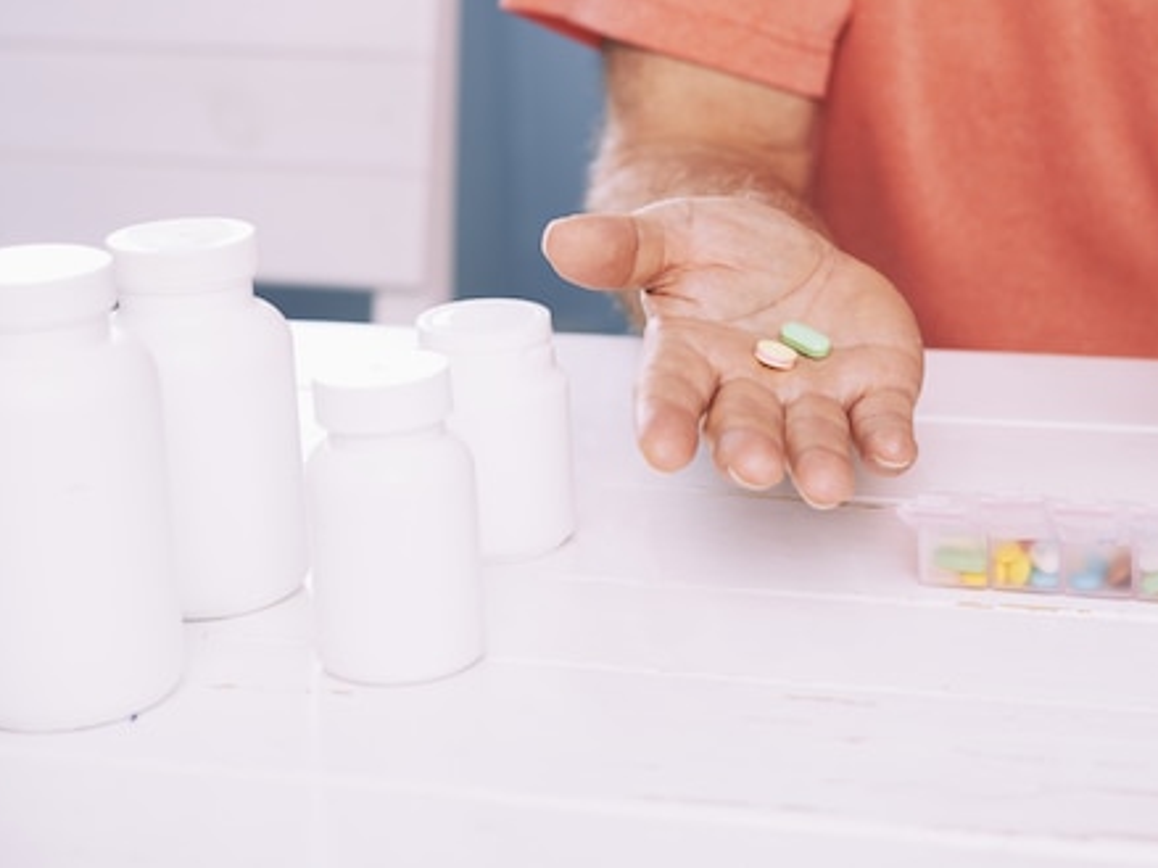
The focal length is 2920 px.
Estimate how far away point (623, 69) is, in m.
1.55
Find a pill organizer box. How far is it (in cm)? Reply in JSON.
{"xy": [1066, 547], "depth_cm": 104.7}
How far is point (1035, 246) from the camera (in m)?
1.59
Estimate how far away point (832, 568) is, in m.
1.08
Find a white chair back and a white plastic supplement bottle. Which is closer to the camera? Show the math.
White chair back: at (162, 101), depth ≈ 188.1 cm
White plastic supplement bottle: at (48, 494), depth ≈ 93.0 cm
Compare the depths: 93.0 < 188.1
Closer to the camera: white plastic supplement bottle
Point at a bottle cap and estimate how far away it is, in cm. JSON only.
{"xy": [30, 286], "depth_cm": 91.6}
